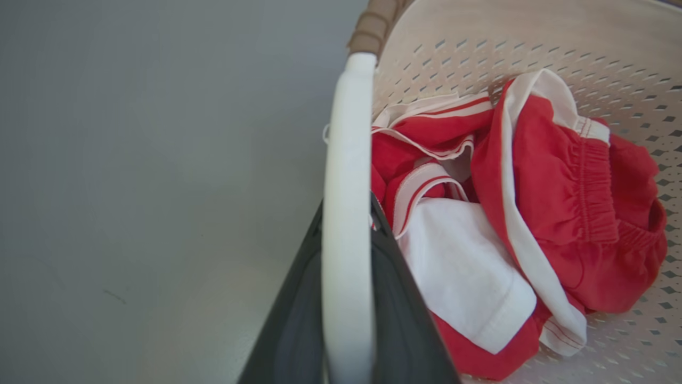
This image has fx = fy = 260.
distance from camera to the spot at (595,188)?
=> about 142 mm
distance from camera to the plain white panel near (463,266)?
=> about 146 mm
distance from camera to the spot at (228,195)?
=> about 201 mm
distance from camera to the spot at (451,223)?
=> about 147 mm
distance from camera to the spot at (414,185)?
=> about 152 mm
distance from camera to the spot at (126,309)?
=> about 186 mm
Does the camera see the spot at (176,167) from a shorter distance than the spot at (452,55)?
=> nope
